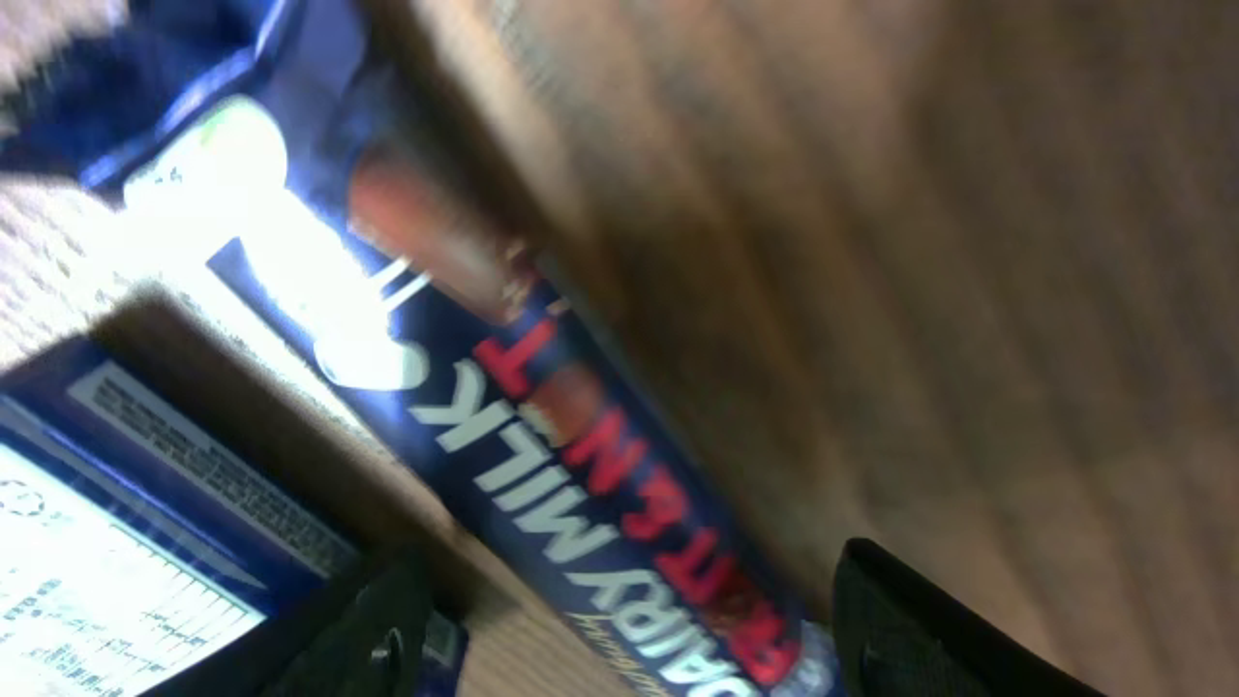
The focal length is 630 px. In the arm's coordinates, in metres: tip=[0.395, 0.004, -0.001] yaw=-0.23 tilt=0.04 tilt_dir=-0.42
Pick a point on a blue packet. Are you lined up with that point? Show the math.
Blue packet: pixel (273, 136)
Where the gripper would land: (617, 572)
Gap right in the picture ≈ -0.033 m
Gap up in the picture ≈ 0.064 m
Picture right, in the arm's axes = (cos(yaw), sin(yaw)) = (cos(-0.23), sin(-0.23)) = (0.974, -0.228)
Picture up, in the arm's axes = (-sin(yaw), cos(yaw)) = (0.228, 0.974)
Move = gap right × picture right + gap up × picture up = -0.033 × (0.974, -0.228) + 0.064 × (0.228, 0.974) = (-0.018, 0.070) m
Target = tip + move = (0.395, 0.004) + (-0.018, 0.070) = (0.377, 0.074) m
Distance to move = √((-0.018)² + 0.070²) = 0.072 m
Lined up (within 0.02 m)? 0.072 ≥ 0.02, so no
